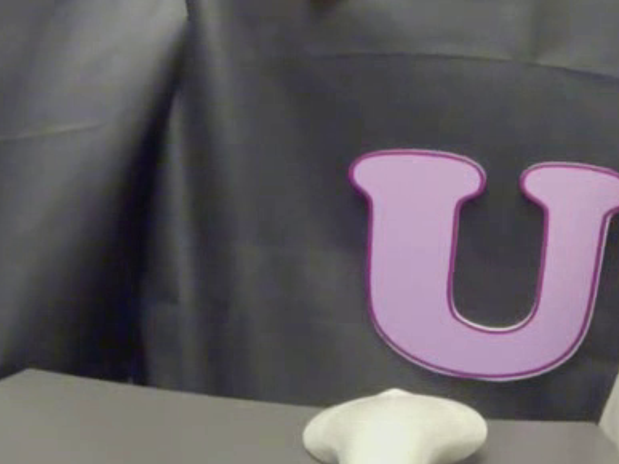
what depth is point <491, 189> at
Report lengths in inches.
21.8 inches

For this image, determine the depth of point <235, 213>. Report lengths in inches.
24.2 inches

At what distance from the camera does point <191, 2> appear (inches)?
23.6 inches

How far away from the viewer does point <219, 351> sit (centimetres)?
59.0 centimetres

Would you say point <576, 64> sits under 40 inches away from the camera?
yes

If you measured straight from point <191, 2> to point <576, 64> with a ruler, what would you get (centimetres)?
46.8 centimetres

